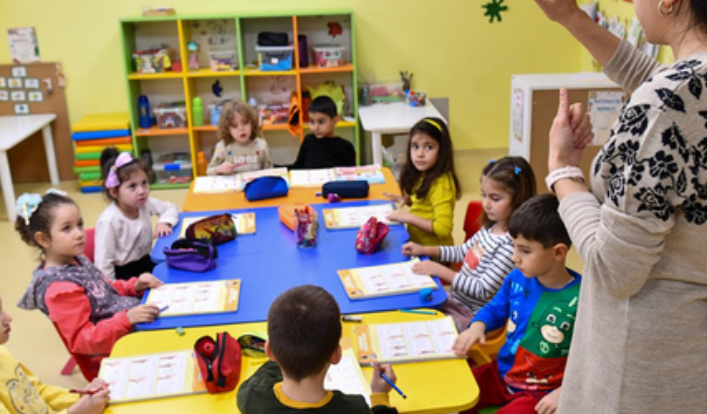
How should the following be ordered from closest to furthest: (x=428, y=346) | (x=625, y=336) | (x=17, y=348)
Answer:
(x=625, y=336) → (x=428, y=346) → (x=17, y=348)

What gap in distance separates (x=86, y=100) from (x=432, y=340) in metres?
4.99

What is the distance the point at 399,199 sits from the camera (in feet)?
10.9

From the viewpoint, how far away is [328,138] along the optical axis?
14.1ft

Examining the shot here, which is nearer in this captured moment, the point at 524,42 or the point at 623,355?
the point at 623,355

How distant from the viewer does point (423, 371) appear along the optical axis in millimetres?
1947

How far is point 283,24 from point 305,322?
481 centimetres

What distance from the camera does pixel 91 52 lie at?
20.0 feet

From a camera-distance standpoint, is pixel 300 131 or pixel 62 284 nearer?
pixel 62 284

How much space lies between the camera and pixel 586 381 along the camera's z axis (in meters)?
1.42

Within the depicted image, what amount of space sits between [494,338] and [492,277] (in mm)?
226

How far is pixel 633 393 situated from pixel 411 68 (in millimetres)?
5135

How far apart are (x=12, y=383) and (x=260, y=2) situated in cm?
453

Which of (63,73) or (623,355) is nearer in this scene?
(623,355)

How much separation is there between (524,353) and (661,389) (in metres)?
0.79

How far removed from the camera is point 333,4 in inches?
239

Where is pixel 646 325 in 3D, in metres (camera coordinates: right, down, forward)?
(0.52, 0.21, 1.28)

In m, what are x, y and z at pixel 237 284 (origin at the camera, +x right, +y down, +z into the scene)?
(-0.38, 0.26, 2.46)

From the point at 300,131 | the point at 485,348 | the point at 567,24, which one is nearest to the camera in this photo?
the point at 567,24

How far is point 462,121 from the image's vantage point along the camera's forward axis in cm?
640

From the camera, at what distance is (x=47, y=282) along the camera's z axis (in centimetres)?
242

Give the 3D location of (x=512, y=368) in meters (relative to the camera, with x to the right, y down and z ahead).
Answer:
(0.47, 0.48, 2.17)

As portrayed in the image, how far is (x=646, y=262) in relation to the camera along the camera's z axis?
3.89 feet
